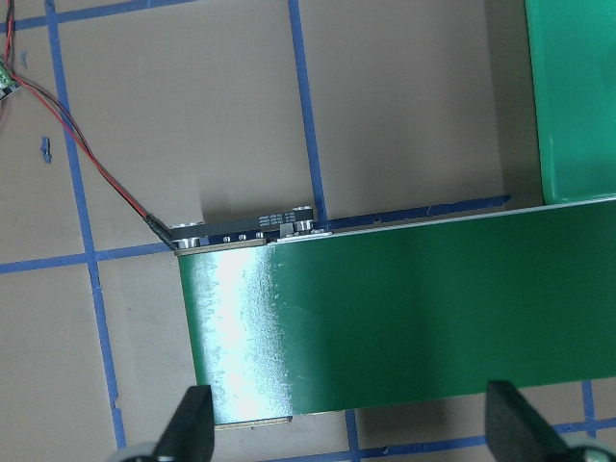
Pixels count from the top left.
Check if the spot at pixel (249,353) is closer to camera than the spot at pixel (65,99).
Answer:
yes
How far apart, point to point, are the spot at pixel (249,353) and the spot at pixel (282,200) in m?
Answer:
0.153m
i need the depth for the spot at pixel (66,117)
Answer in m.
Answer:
0.449m
